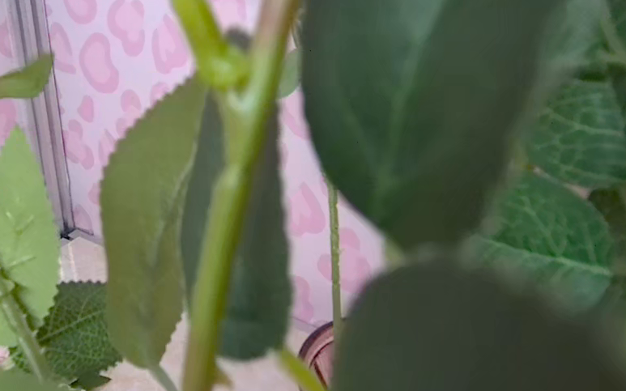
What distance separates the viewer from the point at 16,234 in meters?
0.120

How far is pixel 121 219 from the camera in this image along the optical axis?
0.344ft

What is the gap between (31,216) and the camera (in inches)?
4.75

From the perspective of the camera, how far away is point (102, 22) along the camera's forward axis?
660 millimetres
